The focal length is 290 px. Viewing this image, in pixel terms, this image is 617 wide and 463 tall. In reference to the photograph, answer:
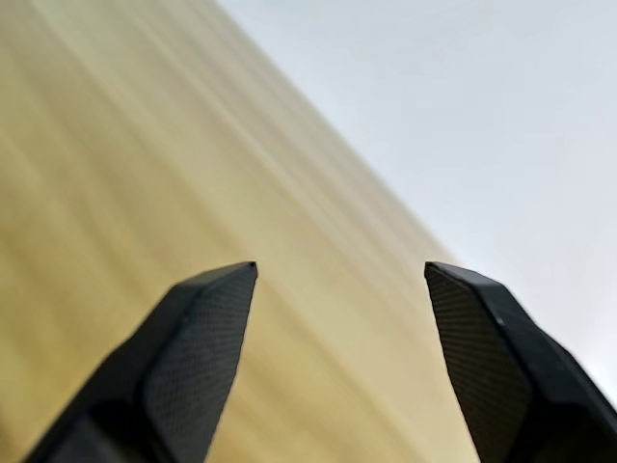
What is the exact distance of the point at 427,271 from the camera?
99 mm

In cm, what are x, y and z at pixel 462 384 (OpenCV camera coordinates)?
(3.7, 3.4, 7.3)

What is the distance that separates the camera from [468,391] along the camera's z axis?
7.1 cm

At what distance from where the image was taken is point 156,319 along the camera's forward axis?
2.49 inches

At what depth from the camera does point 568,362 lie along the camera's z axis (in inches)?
2.19

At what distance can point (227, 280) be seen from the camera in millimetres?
77

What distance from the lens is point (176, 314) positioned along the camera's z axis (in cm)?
6.2

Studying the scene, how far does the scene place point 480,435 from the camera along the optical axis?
0.07 meters

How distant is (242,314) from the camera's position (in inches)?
3.52

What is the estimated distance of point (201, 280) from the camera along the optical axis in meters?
0.08

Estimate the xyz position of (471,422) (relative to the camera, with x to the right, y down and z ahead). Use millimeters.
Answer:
(37, 41, 69)

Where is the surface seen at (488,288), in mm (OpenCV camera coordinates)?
(41, 10, 69)
